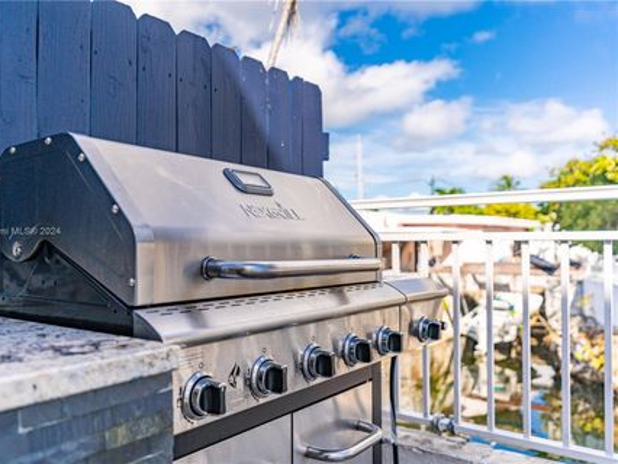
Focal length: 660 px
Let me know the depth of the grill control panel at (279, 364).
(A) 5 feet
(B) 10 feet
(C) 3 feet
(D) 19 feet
A
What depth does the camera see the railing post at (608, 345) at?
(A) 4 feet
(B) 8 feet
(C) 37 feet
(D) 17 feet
B
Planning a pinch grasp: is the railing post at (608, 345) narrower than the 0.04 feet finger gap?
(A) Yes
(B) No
B
